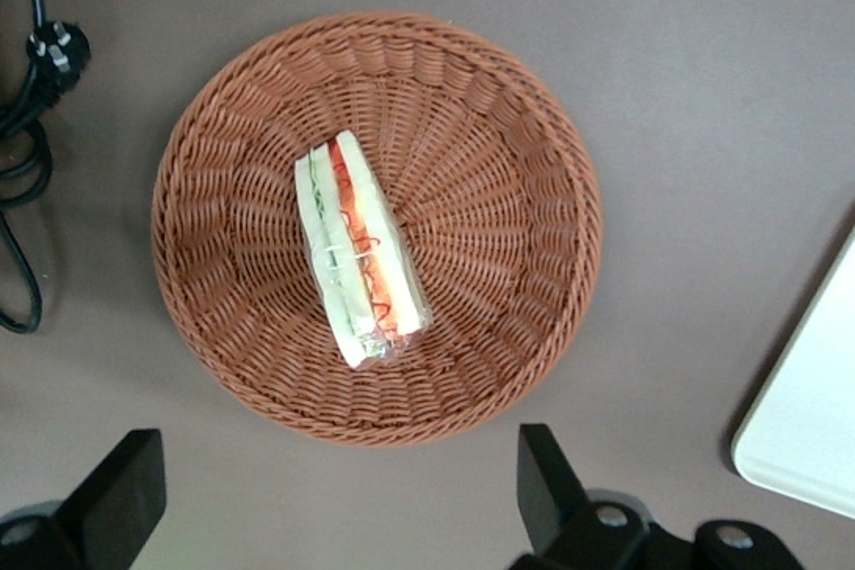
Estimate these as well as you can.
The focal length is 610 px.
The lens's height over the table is 435 mm.
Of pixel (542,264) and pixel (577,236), pixel (542,264) is lower.
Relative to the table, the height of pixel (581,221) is 58 mm.
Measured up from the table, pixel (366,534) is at 0 mm.
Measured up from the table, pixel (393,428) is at 55 mm.
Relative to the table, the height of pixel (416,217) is 19 mm.
